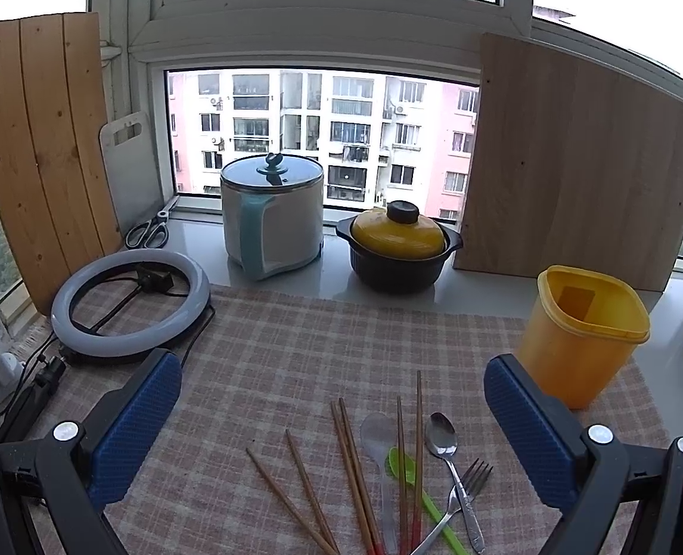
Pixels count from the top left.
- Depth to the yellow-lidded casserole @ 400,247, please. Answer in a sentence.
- The distance between the lens and the yellow-lidded casserole @ 400,247 is 520 mm.
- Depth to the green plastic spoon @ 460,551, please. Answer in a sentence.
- The distance between the lens and the green plastic spoon @ 460,551 is 250 mm.
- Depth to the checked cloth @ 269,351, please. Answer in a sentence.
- The distance between the lens and the checked cloth @ 269,351 is 450 mm.
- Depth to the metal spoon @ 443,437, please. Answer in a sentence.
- The distance between the lens and the metal spoon @ 443,437 is 356 mm.
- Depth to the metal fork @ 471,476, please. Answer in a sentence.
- The distance between the lens and the metal fork @ 471,476 is 316 mm.
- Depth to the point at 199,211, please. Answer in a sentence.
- The distance between the lens and the point at 199,211 is 744 mm.
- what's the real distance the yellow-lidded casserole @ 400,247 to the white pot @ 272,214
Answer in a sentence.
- The yellow-lidded casserole @ 400,247 and the white pot @ 272,214 sit about 188 mm from each other.
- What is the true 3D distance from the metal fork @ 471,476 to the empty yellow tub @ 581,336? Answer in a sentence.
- As the crow flies, the metal fork @ 471,476 to the empty yellow tub @ 581,336 is 178 mm.
